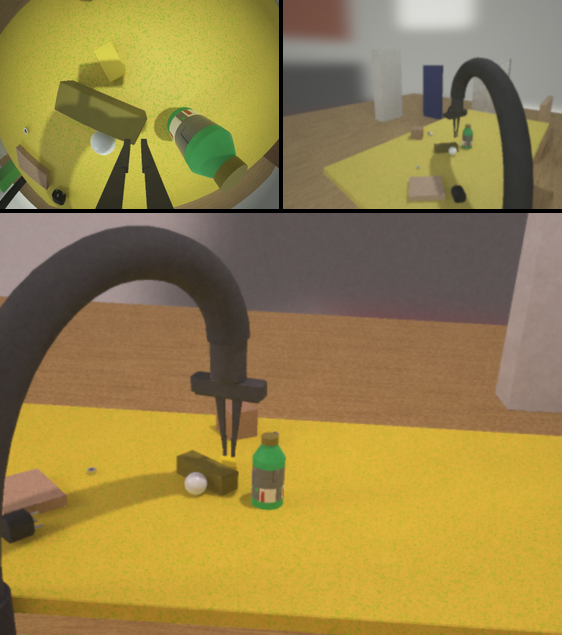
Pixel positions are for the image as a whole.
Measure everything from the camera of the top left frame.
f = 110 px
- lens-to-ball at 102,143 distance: 0.14m
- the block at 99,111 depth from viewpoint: 0.13m
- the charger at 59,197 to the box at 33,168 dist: 0.12m
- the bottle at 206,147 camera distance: 0.08m
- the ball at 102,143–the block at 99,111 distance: 0.05m
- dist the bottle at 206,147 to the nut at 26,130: 0.33m
